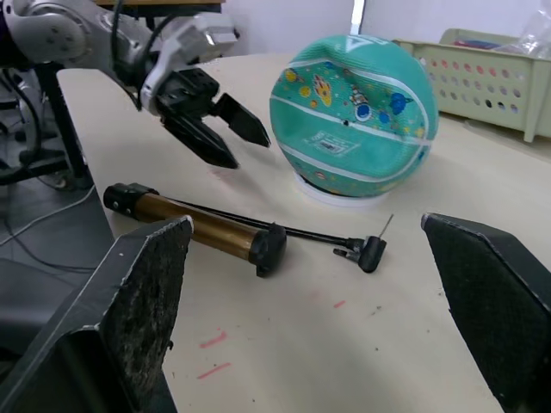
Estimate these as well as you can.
Roughly how far is the spot at pixel <329, 228> from the spot at pixel <393, 129> in the actual scene, in millimetres? No need to be exact.
Answer: 108 millimetres
What's the camera depth reading for the spot at pixel <329, 228>, in millimetres? No need to be exact.
Answer: 330 millimetres
Give me the range from the camera to the spot at pixel <393, 129>. (Unit: millimetres) No need to be exact.
Answer: 301 millimetres
Please determine how far apart the spot at pixel <367, 379> and the spot at pixel <324, 108> are. (Unit: millimetres) No need to be exact.
Answer: 240 millimetres
How far away does the spot at pixel <417, 128> sit from the point where this was shot, in millimetres? No need to be exact.
Answer: 290 millimetres
What's the distance from my viewpoint to the spot at pixel <126, 209>, in millimetres? No need to be exact.
Answer: 328 millimetres
Which is farther out, the spot at pixel <367, 379> or the spot at pixel <324, 108>?
Answer: the spot at pixel <324, 108>
I'd like to know the distance between the spot at pixel <126, 209> and the spot at pixel <519, 383>. (Unit: millimetres) No need to be exact.
Answer: 328 millimetres
